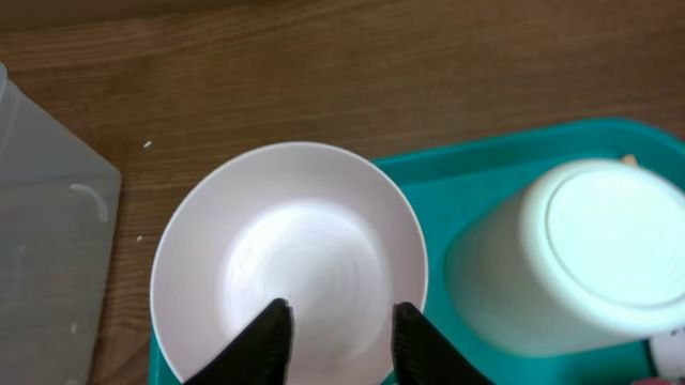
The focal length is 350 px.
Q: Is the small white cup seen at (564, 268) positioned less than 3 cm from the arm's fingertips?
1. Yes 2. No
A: 2.
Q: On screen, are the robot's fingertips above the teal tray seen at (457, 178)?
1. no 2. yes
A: 1.
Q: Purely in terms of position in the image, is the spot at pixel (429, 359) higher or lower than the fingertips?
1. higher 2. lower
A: 2.
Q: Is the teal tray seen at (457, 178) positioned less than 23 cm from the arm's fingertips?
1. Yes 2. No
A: 1.
